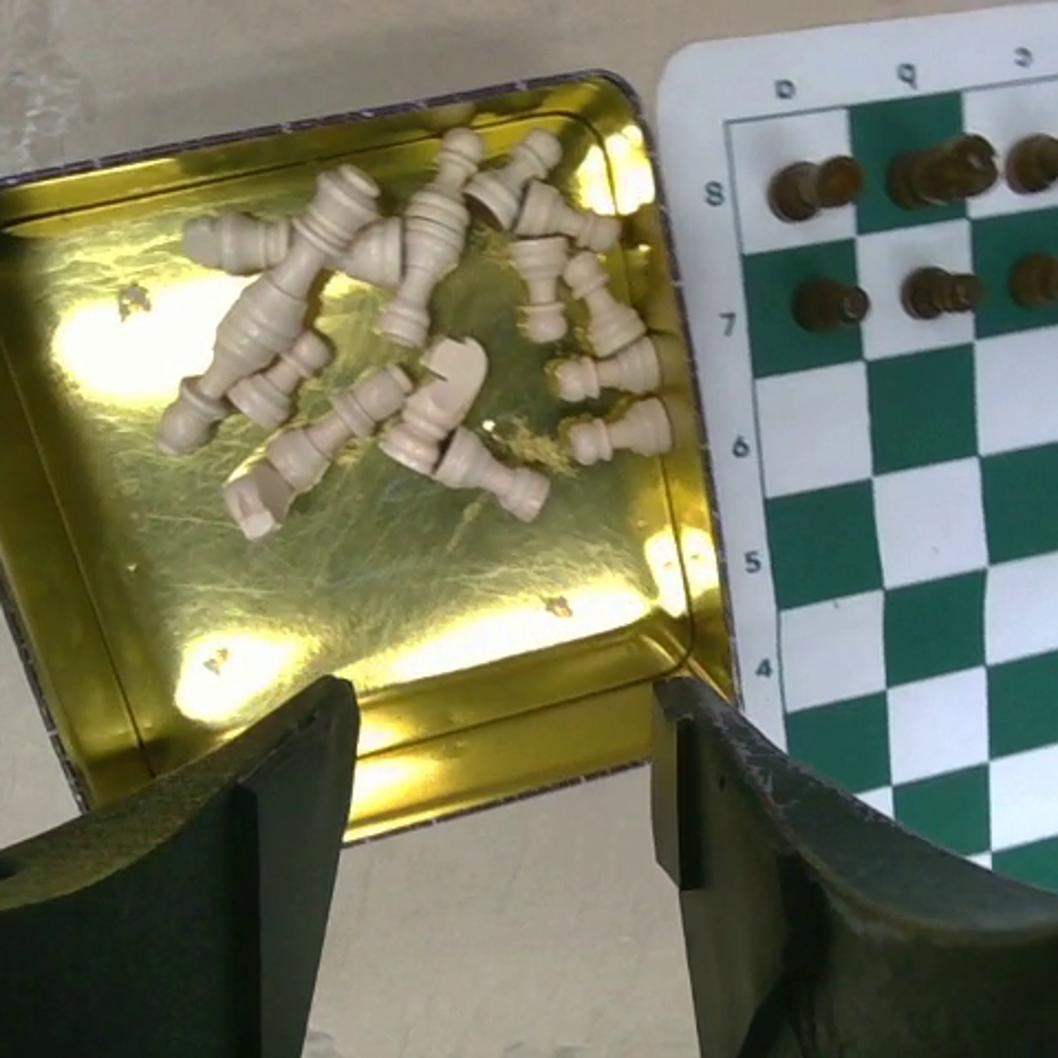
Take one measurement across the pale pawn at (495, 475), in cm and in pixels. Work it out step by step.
Real size ≈ 3.1 cm
Opposite edges: (446, 452), (545, 499)
Size in pixels = √((545 - 446)² + (499 - 452)²) = 110 px
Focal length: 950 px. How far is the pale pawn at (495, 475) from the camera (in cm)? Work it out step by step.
Distance = focal length × real size / size in pixels = 950 × 3.1 / 110 = 26.8 cm
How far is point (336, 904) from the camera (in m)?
0.304
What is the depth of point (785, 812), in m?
0.093
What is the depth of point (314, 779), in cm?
11.9
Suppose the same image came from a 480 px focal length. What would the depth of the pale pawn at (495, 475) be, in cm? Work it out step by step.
Distance = focal length × real size / size in pixels = 480 × 3.1 / 110 = 13.5 cm
